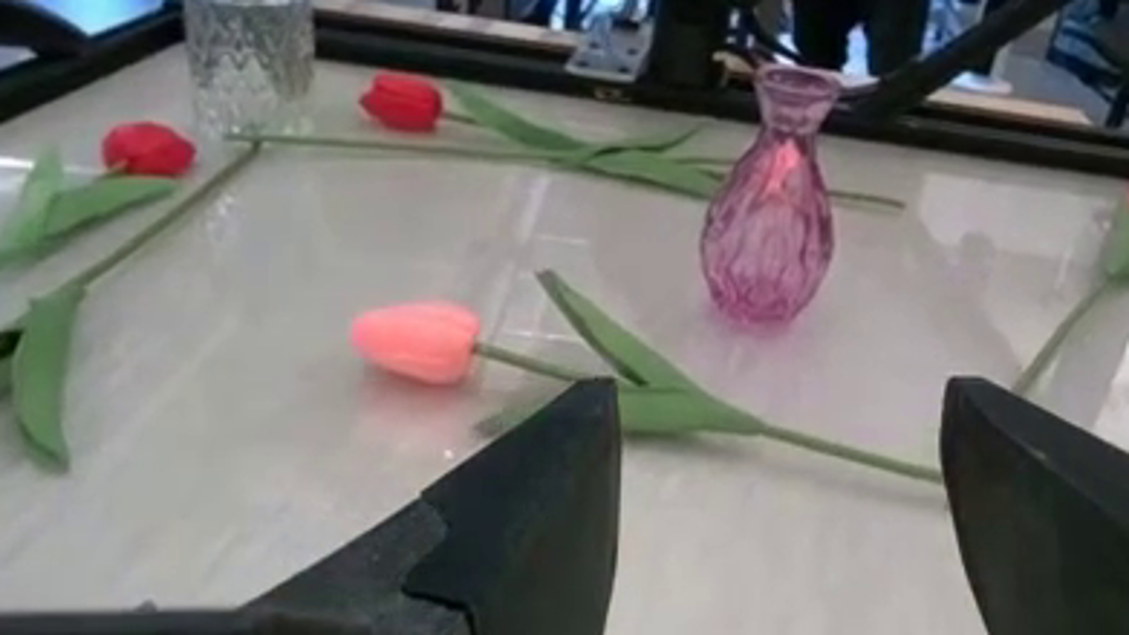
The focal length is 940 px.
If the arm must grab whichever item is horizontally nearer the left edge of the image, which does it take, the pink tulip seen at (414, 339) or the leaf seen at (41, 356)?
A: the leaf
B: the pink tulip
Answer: A
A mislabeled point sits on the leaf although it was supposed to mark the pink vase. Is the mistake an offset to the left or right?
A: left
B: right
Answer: A
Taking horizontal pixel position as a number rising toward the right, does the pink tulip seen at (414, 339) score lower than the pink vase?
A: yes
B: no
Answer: A
